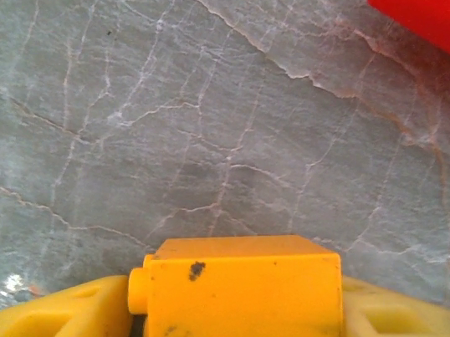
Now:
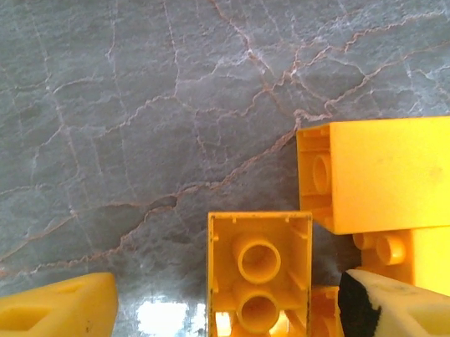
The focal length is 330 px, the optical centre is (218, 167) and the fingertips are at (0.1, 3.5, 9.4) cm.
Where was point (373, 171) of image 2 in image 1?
out of view
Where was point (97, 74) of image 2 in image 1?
[286, 177]
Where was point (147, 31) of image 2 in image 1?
[361, 169]
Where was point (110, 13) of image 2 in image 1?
[337, 129]
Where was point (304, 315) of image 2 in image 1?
out of view
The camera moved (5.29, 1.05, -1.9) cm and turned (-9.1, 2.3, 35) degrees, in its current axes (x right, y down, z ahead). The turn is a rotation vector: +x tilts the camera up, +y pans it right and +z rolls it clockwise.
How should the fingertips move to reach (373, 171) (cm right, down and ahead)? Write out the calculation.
In image 1: out of view, so can't triangulate
Depth by eye ≈ 9.2 cm
Right of the camera = (x - centre x) × depth / focal length = (373 - 218) × 9.2 / 330 = 4.3 cm
Down from the camera = (y - centre y) × depth / focal length = (171 - 167) × 9.2 / 330 = 0.1 cm
From the fingertips = (right, down, depth) - fingertips = (4.3, 0.1, 9.2) - (0.1, 3.5, 9.4) = (4.2, -3.4, -0.2) cm
Would the fingertips close on that exact spot? no
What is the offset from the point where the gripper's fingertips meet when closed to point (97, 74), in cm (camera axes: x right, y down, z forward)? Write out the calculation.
In image 1: (286, 177)
Lens distortion: small
Corrected for the turn = (286, 177) rotated by (9.1, -2.3, -35) degrees = (252, 90)
Disparity in x = 252 - 97 = 155 px
Pixels from centre = 252 - 218 = 34 px
Depth = (focal length × move right - pixels from centre × move ahead) / disparity = (330 × 5.29 - 34 × (-1.9)) / 155 = (1745.7 - (-64.6)) / 155 = 1810.3 / 155 = 11.7 cm
Right of the camera = (x - centre x) × depth / focal length = (97 - 218) × 11.7 / 330 = -4.3 cm
Down from the camera = (y - centre y) × depth / focal length = (74 - 167) × 11.7 / 330 = -3.3 cm
From the fingertips = (right, down, depth) - fingertips = (-4.3, -3.3, 11.7) - (0.1, 3.5, 9.4) = (-4.4, -6.8, 2.3) cm
Would the fingertips close on that exact spot? no
